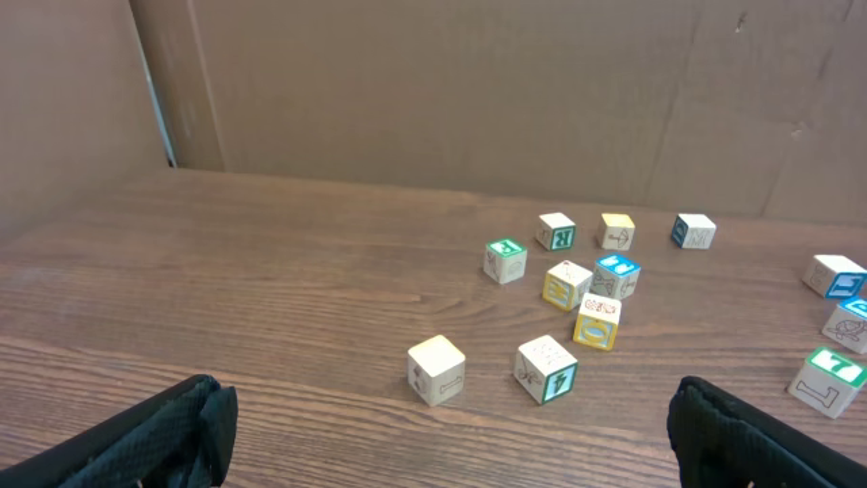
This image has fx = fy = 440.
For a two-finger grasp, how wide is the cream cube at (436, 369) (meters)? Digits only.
0.046
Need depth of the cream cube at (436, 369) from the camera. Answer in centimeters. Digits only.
28.8
